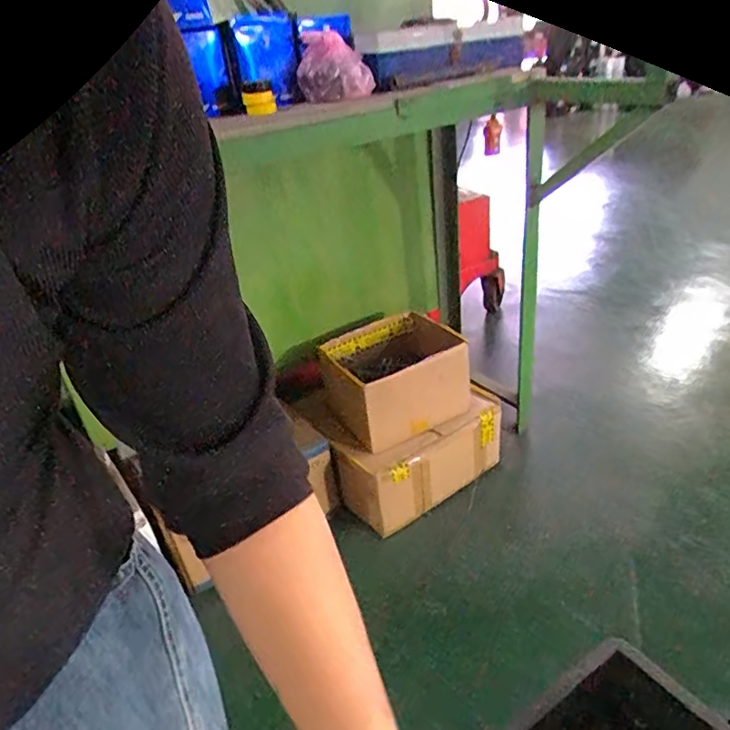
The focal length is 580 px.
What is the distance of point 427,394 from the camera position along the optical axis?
153.3 centimetres

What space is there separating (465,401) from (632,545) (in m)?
0.505

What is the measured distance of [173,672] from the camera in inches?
15.98

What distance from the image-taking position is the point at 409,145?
145.4cm

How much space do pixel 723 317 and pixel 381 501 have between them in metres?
1.633

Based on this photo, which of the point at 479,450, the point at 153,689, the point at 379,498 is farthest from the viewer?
the point at 479,450

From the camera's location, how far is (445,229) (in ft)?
5.012

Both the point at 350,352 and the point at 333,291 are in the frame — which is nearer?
the point at 350,352

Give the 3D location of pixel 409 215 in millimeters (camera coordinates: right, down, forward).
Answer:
(121, -403, 1561)

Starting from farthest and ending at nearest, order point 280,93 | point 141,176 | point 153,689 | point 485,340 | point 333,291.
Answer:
point 485,340
point 333,291
point 280,93
point 153,689
point 141,176

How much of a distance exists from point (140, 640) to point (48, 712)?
71 millimetres

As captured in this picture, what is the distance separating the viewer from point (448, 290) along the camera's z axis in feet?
5.408

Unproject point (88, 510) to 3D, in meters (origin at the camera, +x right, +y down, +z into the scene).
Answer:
(-0.178, 0.094, 0.373)

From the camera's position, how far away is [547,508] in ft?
4.700

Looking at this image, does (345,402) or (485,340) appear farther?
(485,340)

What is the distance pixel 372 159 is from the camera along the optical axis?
1.514 m

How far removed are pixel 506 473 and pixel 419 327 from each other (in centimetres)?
44.6

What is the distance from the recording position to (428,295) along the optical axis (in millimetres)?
1692

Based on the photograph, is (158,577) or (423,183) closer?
(158,577)

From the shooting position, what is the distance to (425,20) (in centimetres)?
119.5

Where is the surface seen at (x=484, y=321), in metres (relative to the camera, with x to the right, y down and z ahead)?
(0.442, -0.159, 2.138)

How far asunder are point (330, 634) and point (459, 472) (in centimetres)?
122.8

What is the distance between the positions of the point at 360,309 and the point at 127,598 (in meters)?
1.397
